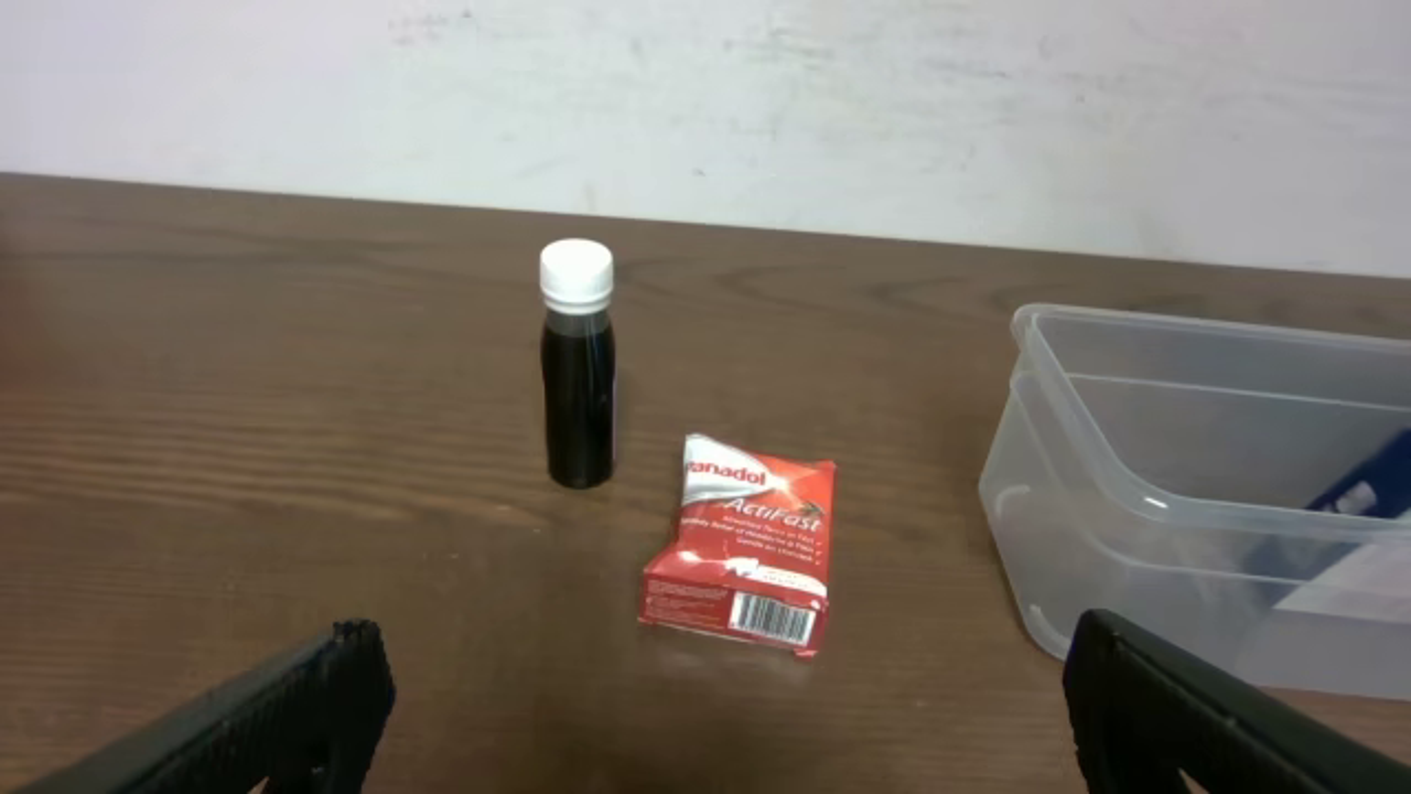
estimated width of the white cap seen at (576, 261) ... 0.028 metres
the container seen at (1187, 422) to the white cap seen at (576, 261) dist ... 0.303 metres
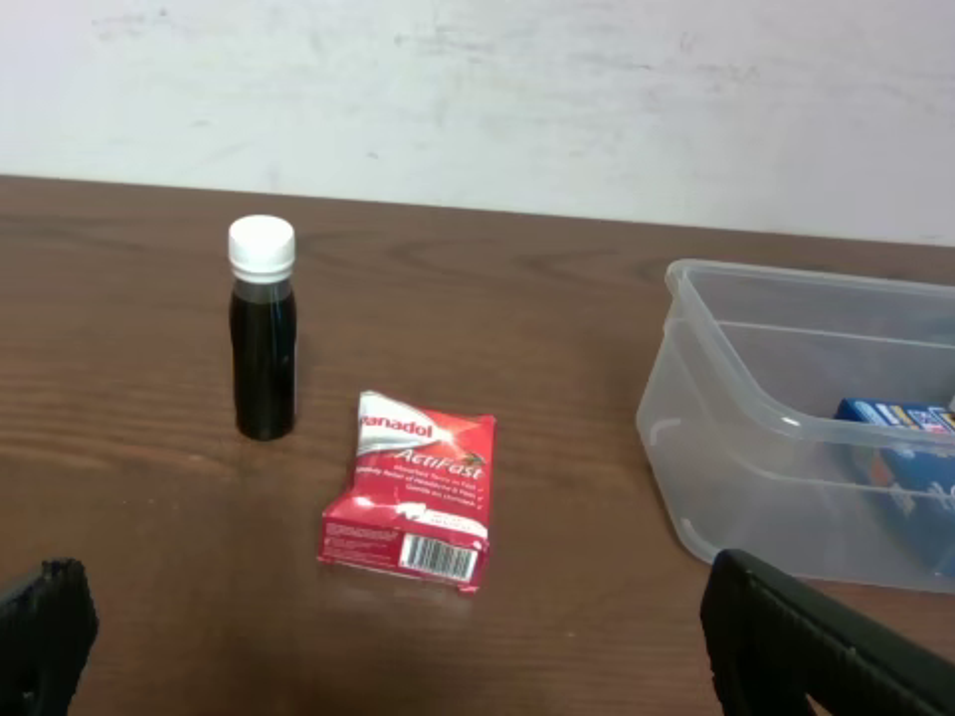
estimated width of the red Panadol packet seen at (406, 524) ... 0.059 metres
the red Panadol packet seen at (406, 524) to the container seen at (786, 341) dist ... 0.227 metres
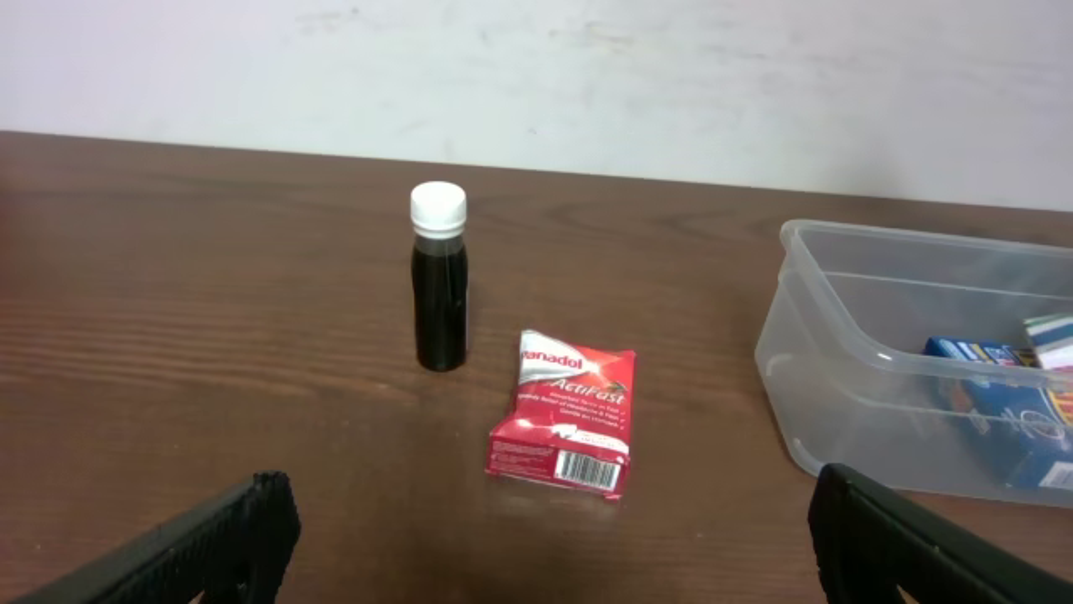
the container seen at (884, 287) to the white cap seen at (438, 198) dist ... 0.275 metres
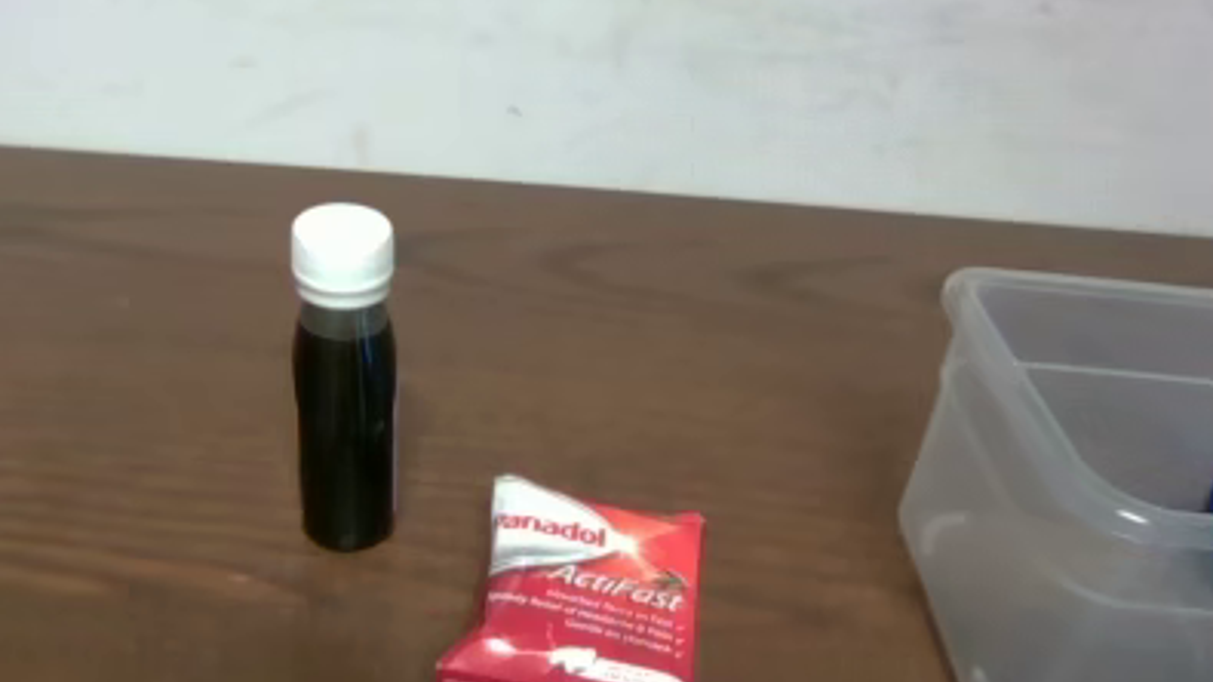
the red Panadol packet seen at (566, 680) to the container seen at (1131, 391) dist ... 0.221 metres
